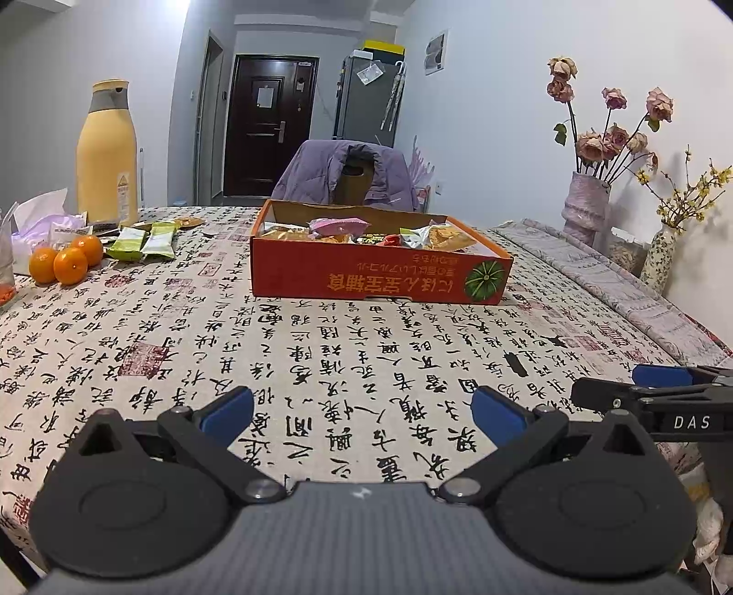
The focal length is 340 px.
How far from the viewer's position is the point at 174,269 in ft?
1.364

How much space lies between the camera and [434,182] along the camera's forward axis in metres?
2.139

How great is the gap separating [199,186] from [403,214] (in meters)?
3.643

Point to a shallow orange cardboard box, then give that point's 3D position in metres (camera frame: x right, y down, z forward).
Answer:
(376, 274), at (0.015, -0.035, 0.389)

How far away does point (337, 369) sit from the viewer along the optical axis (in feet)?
0.932

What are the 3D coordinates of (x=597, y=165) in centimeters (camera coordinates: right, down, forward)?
(61.9, -36.9, 69.5)

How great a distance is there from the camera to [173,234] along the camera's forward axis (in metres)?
0.506

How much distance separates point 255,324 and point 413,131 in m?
2.666

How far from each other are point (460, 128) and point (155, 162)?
229.5 cm

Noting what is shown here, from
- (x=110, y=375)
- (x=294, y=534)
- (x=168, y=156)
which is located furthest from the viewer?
(x=168, y=156)

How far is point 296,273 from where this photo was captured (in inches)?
14.64

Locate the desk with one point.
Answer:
[321, 338]

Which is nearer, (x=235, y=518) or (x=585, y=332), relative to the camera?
(x=235, y=518)

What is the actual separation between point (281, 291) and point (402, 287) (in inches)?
5.55

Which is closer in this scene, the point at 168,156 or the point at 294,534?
the point at 294,534

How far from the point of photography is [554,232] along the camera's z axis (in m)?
0.884

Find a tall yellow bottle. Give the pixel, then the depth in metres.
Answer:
(107,151), 0.455 metres

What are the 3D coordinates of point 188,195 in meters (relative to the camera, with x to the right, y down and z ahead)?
(-1.755, -1.109, 3.004)

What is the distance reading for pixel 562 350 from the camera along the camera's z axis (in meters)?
0.358

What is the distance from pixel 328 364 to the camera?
288 millimetres

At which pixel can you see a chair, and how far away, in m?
[352, 178], 1.326 m
